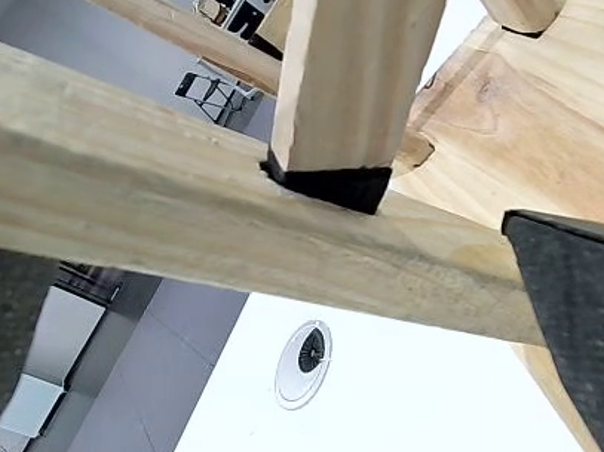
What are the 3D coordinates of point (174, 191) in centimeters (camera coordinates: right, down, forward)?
(-2.0, -0.5, 7.2)

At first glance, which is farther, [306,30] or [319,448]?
[319,448]

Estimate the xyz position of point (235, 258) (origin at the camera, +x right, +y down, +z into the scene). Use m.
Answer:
(-0.012, 0.006, 0.080)

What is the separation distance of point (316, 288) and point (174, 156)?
3.6cm

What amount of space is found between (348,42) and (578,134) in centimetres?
15.7

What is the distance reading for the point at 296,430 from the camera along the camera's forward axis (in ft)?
0.996

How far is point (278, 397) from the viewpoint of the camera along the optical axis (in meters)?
0.346

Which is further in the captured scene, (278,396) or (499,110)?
(278,396)

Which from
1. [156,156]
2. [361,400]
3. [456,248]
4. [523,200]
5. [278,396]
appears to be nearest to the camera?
[156,156]

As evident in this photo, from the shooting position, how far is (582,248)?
0.222 ft

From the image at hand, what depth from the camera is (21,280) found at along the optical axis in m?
0.068

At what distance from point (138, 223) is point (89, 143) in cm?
1.4

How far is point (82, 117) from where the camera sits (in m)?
0.072

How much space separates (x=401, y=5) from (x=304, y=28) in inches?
0.67

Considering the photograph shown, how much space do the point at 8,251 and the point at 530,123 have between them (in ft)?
0.718

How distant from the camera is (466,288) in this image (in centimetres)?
9.8

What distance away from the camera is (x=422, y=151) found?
26.2 centimetres

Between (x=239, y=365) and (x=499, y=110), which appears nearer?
(x=499, y=110)

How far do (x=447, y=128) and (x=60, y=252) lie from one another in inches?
9.42

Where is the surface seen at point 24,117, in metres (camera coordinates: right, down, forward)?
(-0.038, -0.015, 0.062)

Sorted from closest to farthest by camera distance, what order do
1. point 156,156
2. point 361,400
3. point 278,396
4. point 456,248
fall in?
point 156,156, point 456,248, point 361,400, point 278,396

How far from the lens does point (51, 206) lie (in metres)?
0.066

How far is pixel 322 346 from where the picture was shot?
0.330 metres
